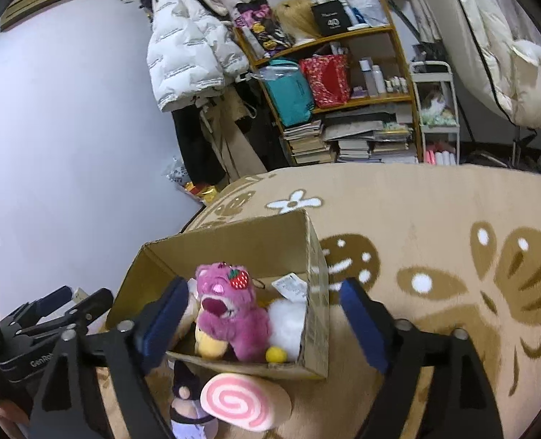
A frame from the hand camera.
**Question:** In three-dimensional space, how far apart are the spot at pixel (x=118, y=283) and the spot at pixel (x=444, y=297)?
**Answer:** About 1334 millimetres.

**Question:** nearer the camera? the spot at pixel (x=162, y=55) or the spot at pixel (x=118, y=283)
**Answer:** The spot at pixel (x=162, y=55) is closest.

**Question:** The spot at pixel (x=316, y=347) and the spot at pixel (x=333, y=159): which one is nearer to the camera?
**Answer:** The spot at pixel (x=316, y=347) is closer to the camera.

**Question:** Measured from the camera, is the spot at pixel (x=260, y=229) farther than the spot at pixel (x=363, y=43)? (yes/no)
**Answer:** No

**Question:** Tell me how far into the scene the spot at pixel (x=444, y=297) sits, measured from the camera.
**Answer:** Approximately 183 millimetres.

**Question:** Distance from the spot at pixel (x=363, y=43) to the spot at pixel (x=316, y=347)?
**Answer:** Looks like 1258 millimetres.

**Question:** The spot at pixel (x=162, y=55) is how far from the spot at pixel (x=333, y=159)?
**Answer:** That's roughly 967 millimetres.

